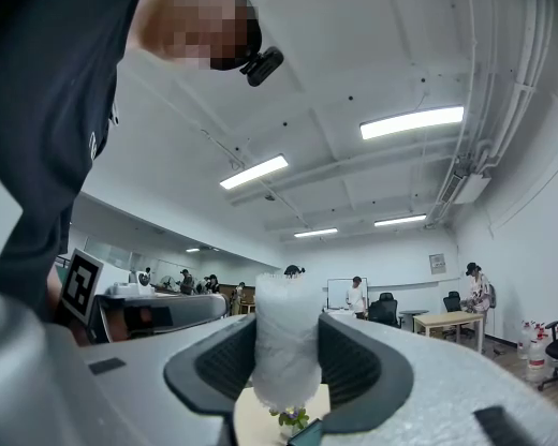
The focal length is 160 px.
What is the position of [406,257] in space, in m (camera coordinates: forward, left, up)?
(4.040, -3.843, -0.997)

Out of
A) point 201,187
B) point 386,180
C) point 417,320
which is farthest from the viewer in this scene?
point 201,187

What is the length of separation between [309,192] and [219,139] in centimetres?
237.7

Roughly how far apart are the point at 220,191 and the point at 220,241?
1.334 metres

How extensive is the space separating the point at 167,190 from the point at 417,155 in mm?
4813

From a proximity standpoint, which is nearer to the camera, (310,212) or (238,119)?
(238,119)

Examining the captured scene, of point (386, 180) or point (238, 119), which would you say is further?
point (386, 180)

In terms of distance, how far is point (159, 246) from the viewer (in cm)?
645.4

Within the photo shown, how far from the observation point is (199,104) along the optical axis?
2214 mm

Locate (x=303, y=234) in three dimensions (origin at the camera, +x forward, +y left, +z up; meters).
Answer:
(4.663, -0.702, -0.324)

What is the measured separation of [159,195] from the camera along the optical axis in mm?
2776

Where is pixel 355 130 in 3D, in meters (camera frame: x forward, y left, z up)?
(2.442, -1.292, 1.615)

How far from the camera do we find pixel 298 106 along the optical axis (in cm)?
224.3

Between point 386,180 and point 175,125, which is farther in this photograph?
point 386,180

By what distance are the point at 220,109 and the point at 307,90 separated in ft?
4.584

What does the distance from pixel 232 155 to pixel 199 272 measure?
580.5 cm

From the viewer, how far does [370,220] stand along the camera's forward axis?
180.08 inches

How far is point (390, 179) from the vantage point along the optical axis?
315.6 centimetres

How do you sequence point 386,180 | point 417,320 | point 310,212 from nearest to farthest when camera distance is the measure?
point 417,320 → point 386,180 → point 310,212

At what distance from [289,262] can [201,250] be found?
4.007 m

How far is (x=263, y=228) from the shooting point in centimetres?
558.0

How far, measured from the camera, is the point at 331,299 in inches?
179.25

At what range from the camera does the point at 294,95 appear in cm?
209.8
